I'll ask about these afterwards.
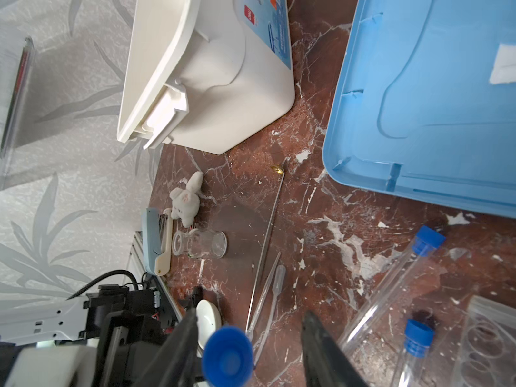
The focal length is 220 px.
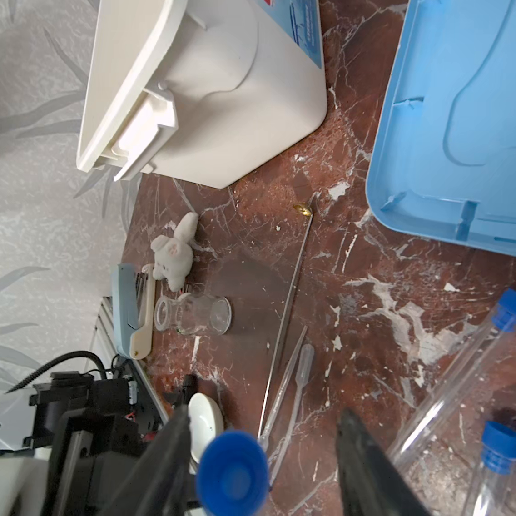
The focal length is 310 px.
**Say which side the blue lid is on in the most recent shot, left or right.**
Right

